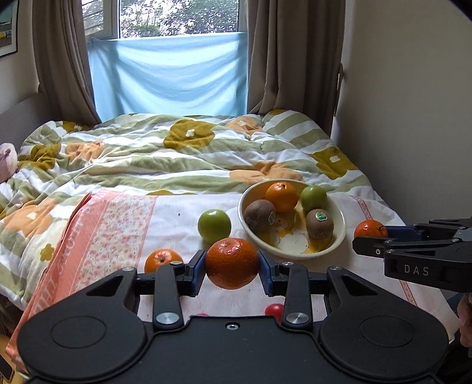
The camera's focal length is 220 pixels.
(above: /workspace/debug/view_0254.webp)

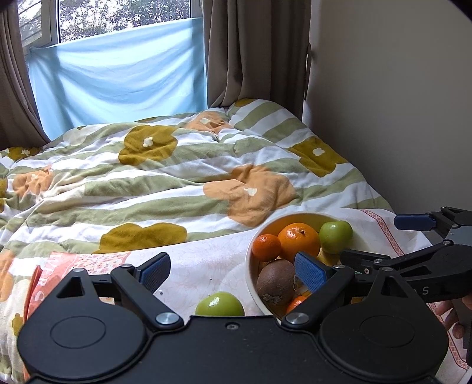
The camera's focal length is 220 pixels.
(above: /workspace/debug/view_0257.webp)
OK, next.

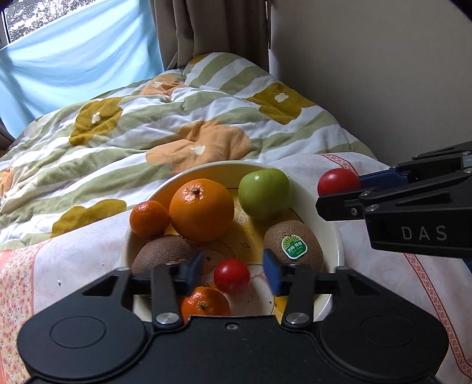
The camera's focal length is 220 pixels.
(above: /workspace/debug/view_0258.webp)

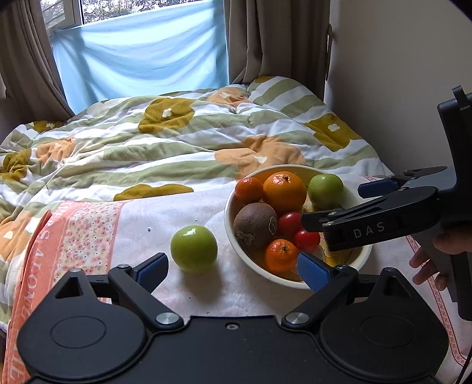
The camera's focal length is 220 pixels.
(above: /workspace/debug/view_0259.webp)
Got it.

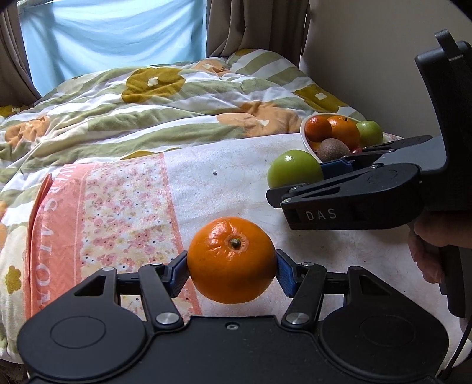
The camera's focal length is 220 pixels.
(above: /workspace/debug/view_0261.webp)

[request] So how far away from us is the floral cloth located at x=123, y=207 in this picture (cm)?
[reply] Roughly 22.3 cm.
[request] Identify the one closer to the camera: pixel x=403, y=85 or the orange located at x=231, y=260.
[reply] That's the orange located at x=231, y=260.
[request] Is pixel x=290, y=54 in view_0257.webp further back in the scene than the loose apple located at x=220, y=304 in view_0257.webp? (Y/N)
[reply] Y
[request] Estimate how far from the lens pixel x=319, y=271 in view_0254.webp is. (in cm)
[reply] 32.7 cm from the camera.
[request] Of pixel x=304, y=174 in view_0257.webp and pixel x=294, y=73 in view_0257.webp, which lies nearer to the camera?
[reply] Pixel x=304, y=174 in view_0257.webp is closer.
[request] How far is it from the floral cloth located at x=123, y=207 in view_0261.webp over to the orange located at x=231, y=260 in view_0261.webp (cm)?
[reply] Around 16.3 cm.
